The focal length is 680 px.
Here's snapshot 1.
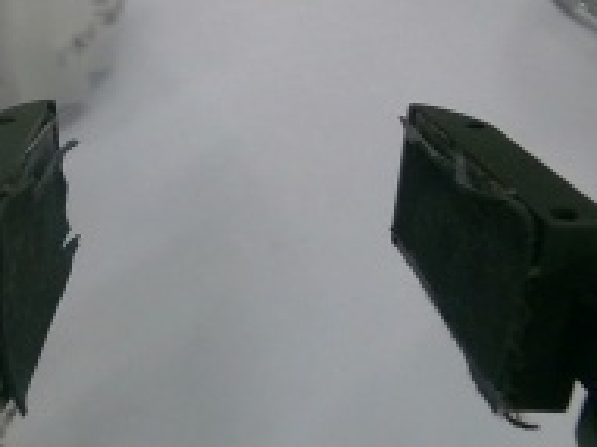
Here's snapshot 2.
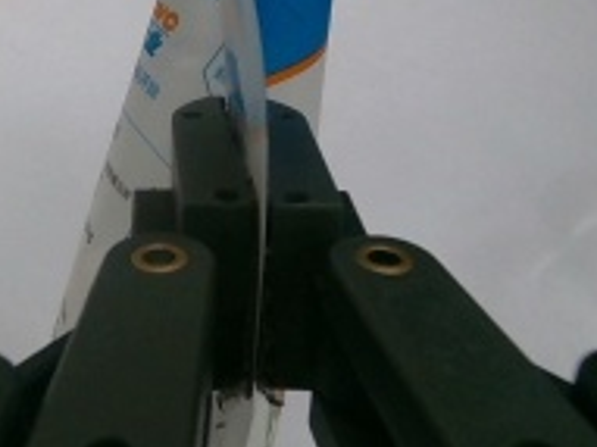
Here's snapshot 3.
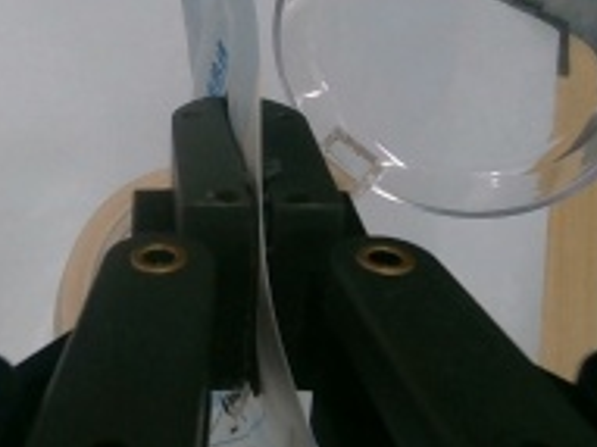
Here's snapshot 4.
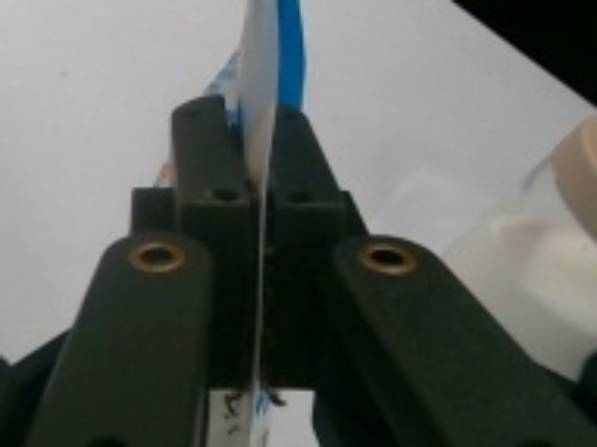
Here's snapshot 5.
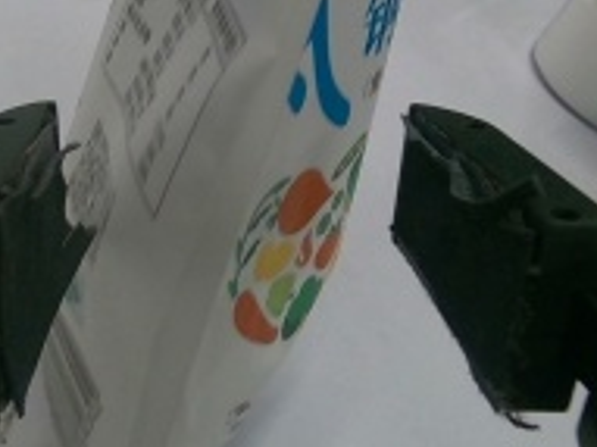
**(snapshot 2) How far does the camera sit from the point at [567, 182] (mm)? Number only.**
365

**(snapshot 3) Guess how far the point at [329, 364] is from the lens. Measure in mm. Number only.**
79

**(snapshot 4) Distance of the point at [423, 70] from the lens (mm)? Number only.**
462

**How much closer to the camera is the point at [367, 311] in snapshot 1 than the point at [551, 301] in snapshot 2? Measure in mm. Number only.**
118

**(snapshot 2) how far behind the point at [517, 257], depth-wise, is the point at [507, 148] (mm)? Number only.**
56

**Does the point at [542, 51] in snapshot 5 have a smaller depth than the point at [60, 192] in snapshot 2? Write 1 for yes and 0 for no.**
0

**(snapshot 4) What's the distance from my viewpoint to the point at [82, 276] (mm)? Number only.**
238

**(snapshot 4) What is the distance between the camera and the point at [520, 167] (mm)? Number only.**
438

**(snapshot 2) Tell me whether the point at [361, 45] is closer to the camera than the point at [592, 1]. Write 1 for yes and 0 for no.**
1

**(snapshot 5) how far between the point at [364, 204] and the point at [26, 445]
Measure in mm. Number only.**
136

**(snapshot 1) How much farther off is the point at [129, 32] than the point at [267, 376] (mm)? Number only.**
47

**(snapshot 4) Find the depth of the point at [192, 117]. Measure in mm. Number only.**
117

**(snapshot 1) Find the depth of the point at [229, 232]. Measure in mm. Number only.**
186

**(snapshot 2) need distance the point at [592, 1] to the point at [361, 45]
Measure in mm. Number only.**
231

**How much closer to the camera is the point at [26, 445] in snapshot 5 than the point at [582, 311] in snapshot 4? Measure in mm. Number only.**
133

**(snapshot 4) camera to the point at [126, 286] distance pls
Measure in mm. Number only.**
72

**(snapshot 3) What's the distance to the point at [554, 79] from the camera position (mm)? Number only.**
396

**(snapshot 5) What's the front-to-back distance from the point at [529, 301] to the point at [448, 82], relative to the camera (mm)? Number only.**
224

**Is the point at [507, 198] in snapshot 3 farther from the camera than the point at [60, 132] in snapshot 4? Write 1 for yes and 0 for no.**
0

